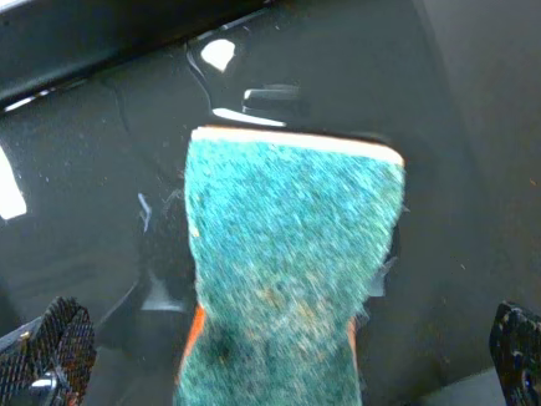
What would it take, sideways and vertically, for the arm to point at the sponge near 295,194? Round it.
Answer: 0 inches right / 1 inch up
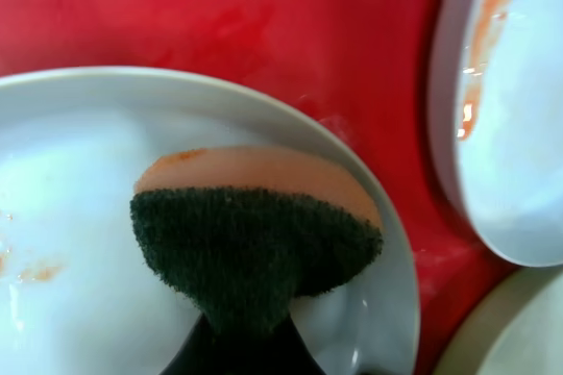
What would it take, sideways and vertically, for the arm to point at the dirty plate near 43,301? Round it.
Answer: 2 inches left / 0 inches up
